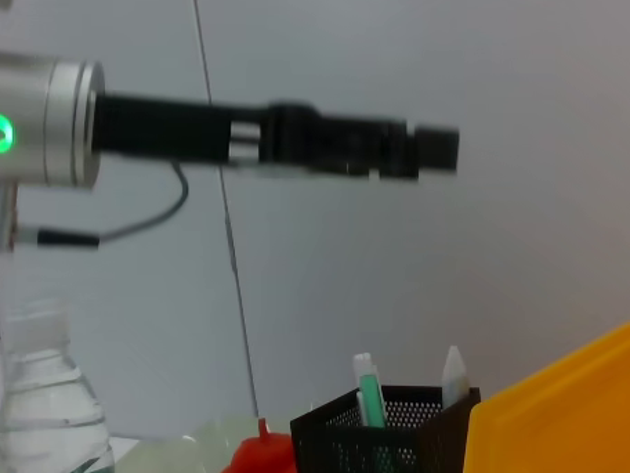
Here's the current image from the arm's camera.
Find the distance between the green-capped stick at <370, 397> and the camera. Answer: I'd estimate 45.8 cm.
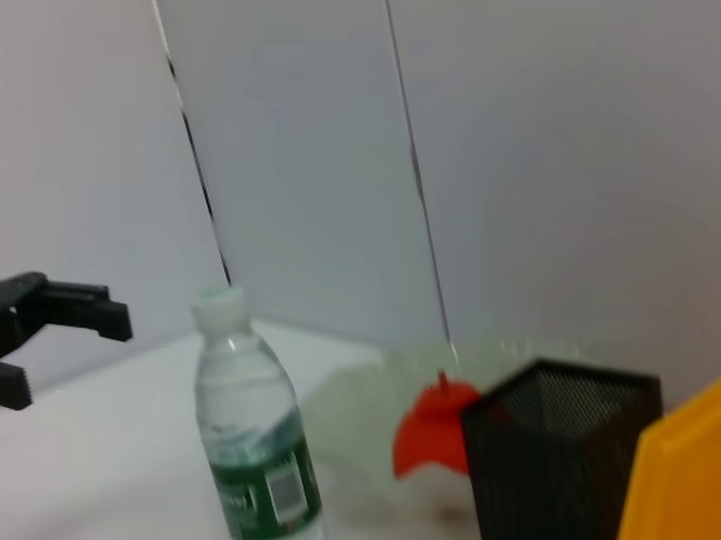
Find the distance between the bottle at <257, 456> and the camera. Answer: I'd estimate 45.1 cm.
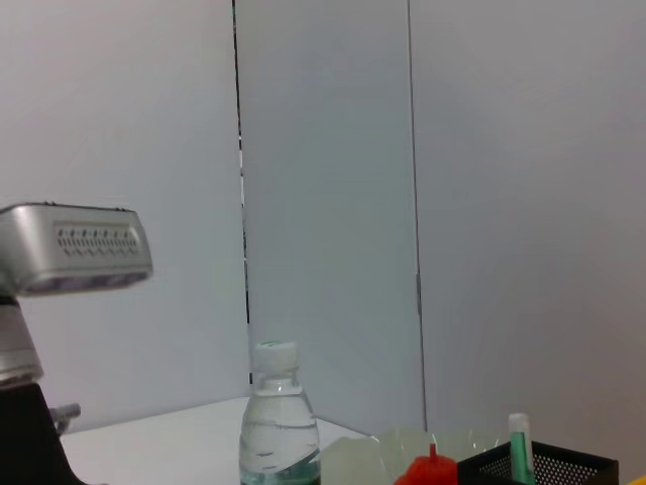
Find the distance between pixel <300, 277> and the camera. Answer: I'd estimate 91.9 cm.
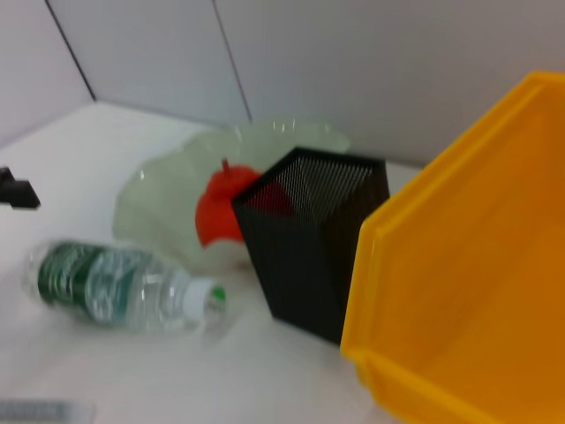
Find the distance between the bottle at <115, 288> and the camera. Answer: I'd estimate 39.6 cm.
